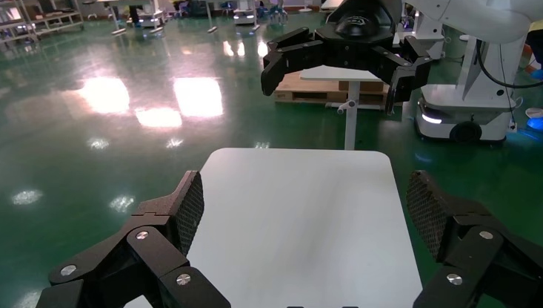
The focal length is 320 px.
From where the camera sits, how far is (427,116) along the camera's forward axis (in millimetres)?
2008

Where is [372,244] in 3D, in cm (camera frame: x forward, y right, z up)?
(67.9, 21.8, -19.4)

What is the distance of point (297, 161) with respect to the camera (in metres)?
0.941

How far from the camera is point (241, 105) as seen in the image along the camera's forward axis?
2937 millimetres

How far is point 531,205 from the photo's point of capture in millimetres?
1526

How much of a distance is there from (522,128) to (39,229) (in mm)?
3060

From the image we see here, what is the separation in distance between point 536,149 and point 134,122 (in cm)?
288.4

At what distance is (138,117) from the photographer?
275.2 cm

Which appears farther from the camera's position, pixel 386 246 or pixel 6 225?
pixel 6 225

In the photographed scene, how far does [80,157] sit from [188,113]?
0.904m

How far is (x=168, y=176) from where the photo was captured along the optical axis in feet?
6.849

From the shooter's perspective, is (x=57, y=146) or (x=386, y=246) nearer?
(x=386, y=246)

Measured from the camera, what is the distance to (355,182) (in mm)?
865

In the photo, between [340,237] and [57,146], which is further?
[57,146]

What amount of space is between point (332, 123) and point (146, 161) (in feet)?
4.803

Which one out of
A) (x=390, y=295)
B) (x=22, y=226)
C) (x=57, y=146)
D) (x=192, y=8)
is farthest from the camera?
(x=192, y=8)

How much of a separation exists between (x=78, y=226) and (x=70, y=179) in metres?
0.468

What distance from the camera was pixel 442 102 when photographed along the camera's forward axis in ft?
6.222

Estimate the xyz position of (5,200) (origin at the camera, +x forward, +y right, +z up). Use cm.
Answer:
(191.2, -156.4, -27.2)

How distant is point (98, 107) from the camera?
9.564ft

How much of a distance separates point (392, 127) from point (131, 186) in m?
1.760

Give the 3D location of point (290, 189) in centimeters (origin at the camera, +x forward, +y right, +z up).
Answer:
(83.0, 5.0, -9.2)

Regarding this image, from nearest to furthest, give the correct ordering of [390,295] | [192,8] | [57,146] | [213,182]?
[390,295]
[213,182]
[57,146]
[192,8]
